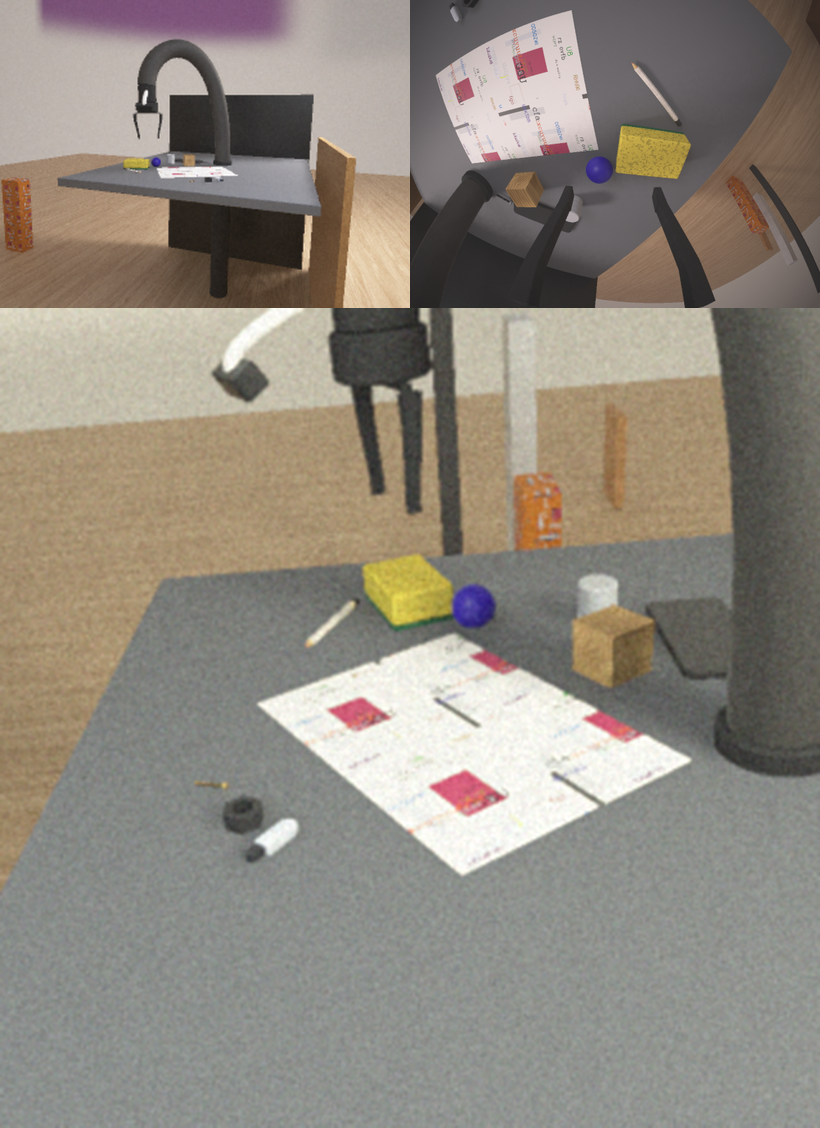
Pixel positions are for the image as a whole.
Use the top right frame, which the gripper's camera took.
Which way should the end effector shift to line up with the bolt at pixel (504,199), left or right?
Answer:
left
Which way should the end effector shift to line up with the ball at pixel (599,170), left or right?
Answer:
left
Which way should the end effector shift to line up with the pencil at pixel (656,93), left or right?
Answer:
right
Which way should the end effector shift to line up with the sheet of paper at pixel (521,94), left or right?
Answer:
left
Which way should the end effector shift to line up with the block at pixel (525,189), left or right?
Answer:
left
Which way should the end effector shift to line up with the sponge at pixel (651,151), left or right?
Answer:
right
